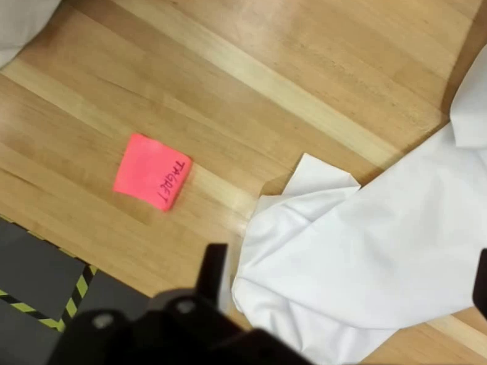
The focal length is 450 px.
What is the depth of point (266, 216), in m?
0.49
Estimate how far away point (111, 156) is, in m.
0.52
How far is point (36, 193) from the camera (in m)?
0.56
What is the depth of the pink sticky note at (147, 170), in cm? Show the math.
Actual span ≈ 7.2 cm
Edge pixels: (122, 160), (181, 184)
Apparent span = sqrt((181 - 122)^2 + (184 - 160)^2) = 64 px
Distance = focal length * actual span / apparent span = 450 * 7.2 / 64 = 50.6 cm
